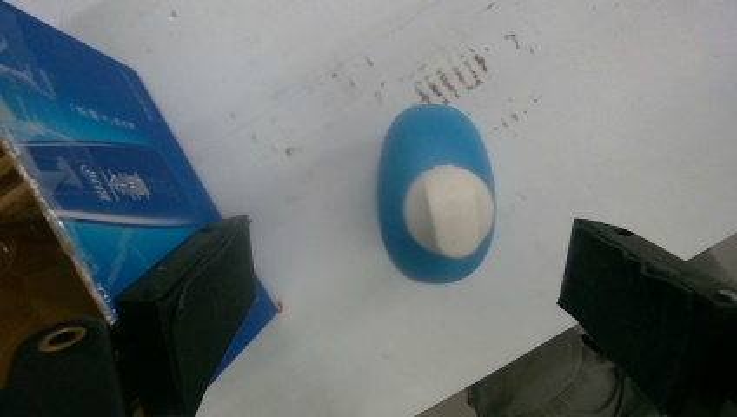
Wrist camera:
The physical width of the dull white plastic cap near (449, 211) comes out to 32 mm.
Along the camera's viewing axis, the dull white plastic cap near (449, 211) is 130 mm out.
Along the camera's viewing axis, the box near (105, 183) is 205 mm out.
